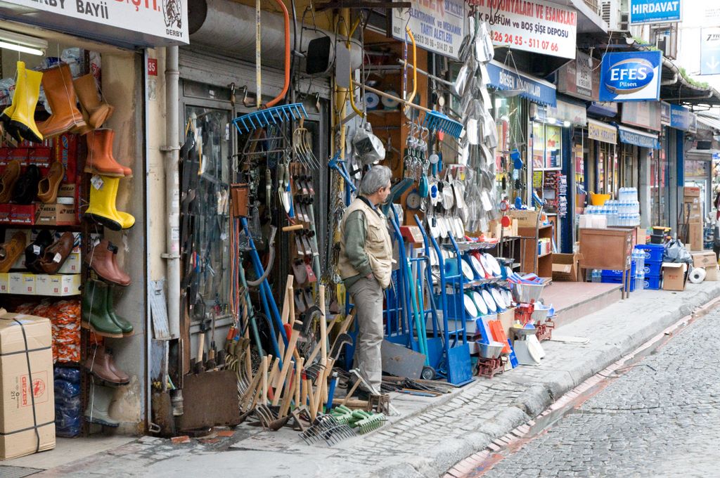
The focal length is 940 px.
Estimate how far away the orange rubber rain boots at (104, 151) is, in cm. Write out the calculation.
Opposite edges: (108, 128), (108, 176)
True span across the line of sight ≈ 32.9 cm
Span in the image = 176 − 128 = 48 px
Distance from the camera = focal length × true span / span in the image = 940 × 32.9 / 48 = 644.3 cm
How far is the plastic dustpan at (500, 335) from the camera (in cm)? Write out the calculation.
Opposite edges: (493, 319), (506, 354)
True span across the line of sight ≈ 38.3 cm
Span in the image = √((506 − 493)² + (354 − 319)²) = 37 px
Distance from the camera = focal length × true span / span in the image = 940 × 38.3 / 37 = 973.0 cm
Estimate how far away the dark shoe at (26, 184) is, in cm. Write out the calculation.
Opposite edges: (31, 164), (22, 204)
True span across the line of sight ≈ 29.5 cm
Span in the image = √((31 − 22)² + (204 − 164)²) = 41 px
Distance from the camera = focal length × true span / span in the image = 940 × 29.5 / 41 = 676.3 cm
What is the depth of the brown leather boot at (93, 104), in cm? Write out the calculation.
Opposite edges: (81, 75), (101, 127)
True span across the line of sight ≈ 38.2 cm
Span in the image = √((101 − 81)² + (127 − 75)²) = 56 px
Distance from the camera = focal length × true span / span in the image = 940 × 38.2 / 56 = 641.2 cm
